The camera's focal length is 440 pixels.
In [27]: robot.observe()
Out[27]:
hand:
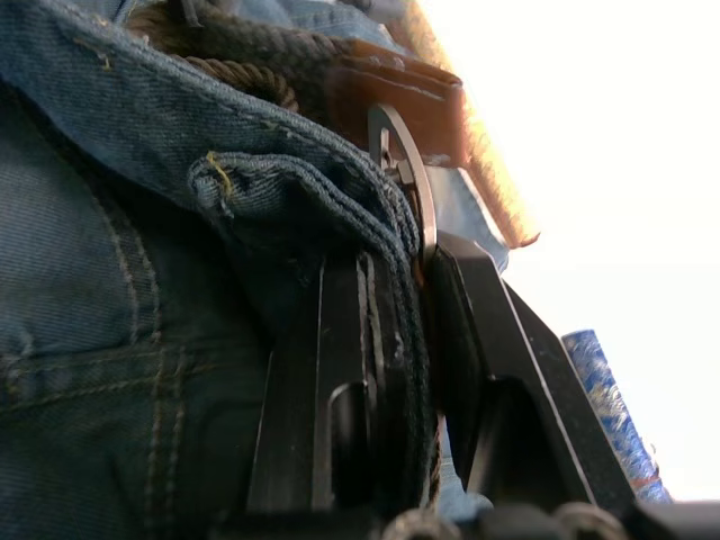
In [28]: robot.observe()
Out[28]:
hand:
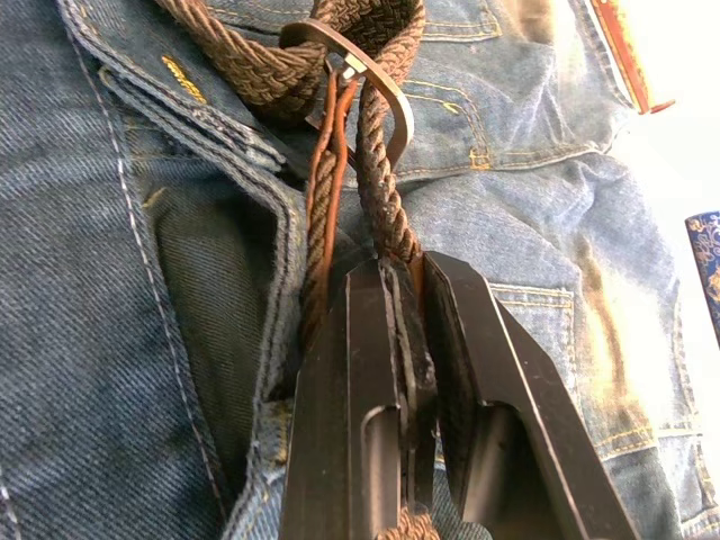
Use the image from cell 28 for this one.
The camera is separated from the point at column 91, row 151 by 3.9 in.
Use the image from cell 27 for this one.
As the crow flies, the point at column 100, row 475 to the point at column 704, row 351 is 25.9 in.
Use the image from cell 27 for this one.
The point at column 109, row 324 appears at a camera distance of 3.6 in.
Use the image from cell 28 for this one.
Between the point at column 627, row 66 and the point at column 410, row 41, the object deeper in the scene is the point at column 627, row 66.
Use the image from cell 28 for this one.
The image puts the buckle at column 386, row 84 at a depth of 4.1 in.
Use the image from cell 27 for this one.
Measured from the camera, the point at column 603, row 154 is 22.4 in away.
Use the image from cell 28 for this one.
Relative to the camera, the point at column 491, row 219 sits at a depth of 8.2 in.
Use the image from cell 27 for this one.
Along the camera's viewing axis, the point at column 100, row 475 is 3.2 in out.
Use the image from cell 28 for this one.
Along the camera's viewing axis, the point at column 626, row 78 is 18.6 in out.
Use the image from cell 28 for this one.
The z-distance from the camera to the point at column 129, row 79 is 4.0 in.
